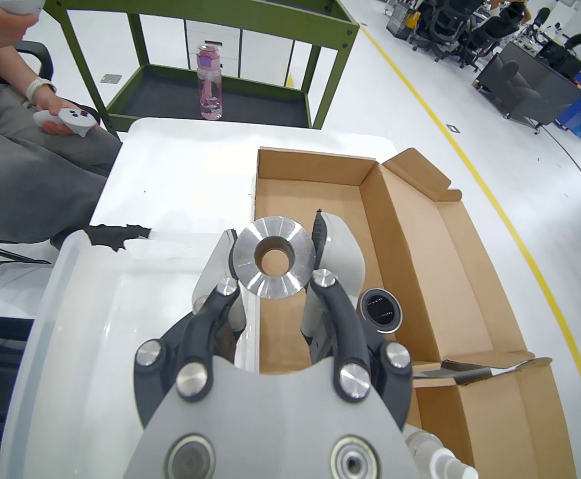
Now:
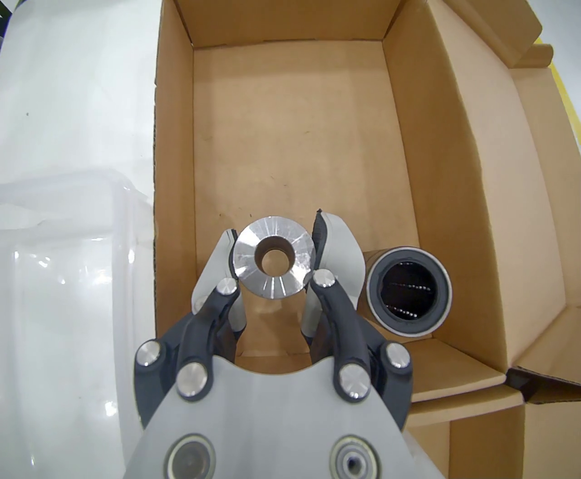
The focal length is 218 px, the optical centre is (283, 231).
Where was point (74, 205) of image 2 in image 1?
[174, 254]
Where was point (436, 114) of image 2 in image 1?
[388, 227]
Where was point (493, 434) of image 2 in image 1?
[444, 417]
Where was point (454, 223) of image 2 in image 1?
[401, 283]
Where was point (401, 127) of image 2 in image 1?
[371, 231]
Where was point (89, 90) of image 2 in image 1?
[192, 188]
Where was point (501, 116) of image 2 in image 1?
[423, 230]
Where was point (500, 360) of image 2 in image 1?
[435, 356]
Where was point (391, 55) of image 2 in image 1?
[364, 194]
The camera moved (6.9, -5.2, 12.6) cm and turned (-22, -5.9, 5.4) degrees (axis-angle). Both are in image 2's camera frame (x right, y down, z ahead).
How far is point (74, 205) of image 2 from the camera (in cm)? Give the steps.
Match in image 1: (174, 254)
Lens distortion: too large to triangulate
Depth ≈ 19.6 cm
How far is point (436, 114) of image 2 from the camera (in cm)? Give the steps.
Match in image 1: (388, 227)
Lens distortion: too large to triangulate
Depth ≈ 16.3 cm
